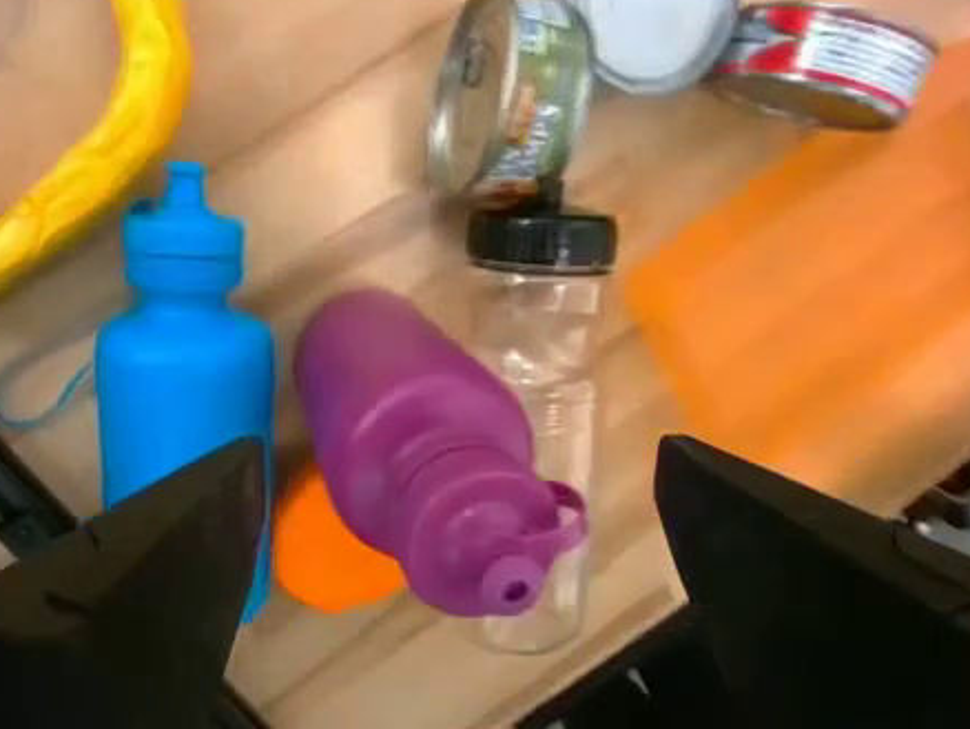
Query: A horizontal line sweeps up the photo from the bottom edge. Which of the purple bottle @ x=421, y=433 or the can @ x=514, y=74 does it touch first?
A: the purple bottle B: the can
Result: A
Query: Pulling the blue bottle @ x=184, y=353 toward the side edge of the photo it's closest to: left or right?
A: left B: right
Result: A
Query: If you reflected this image in a mirror held along its side edge, would the reflection show the blue bottle @ x=184, y=353 to the right or left of the can @ x=514, y=74?
A: left B: right
Result: B
